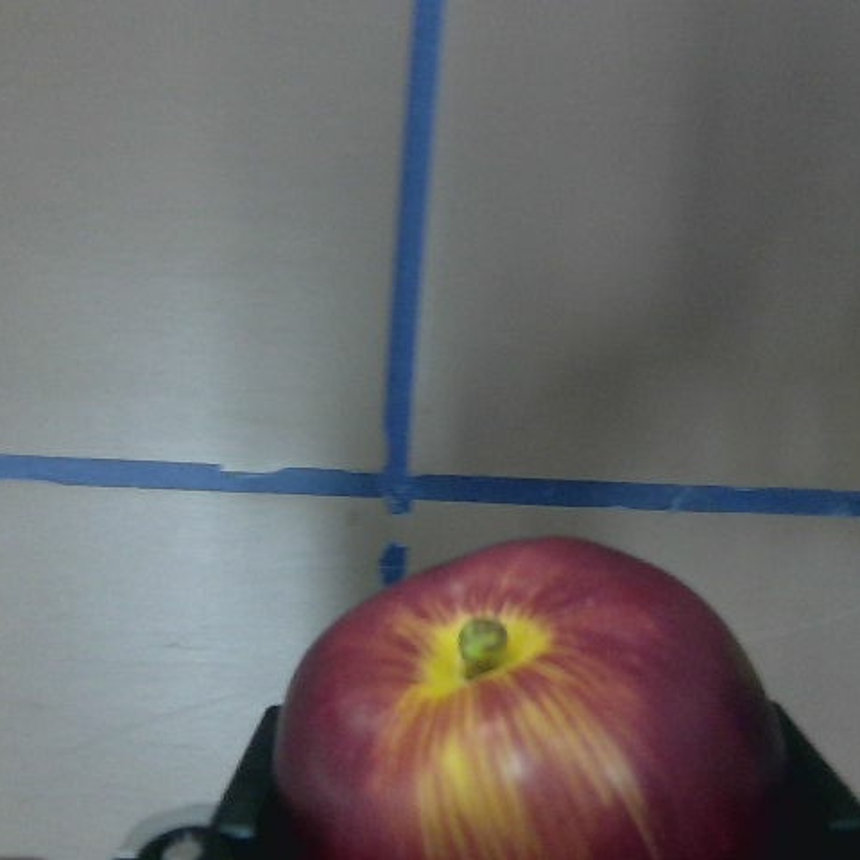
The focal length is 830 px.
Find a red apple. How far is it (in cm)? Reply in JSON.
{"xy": [540, 699], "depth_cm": 10.5}
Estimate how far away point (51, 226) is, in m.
0.281
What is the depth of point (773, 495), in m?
0.304
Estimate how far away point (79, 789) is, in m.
0.317
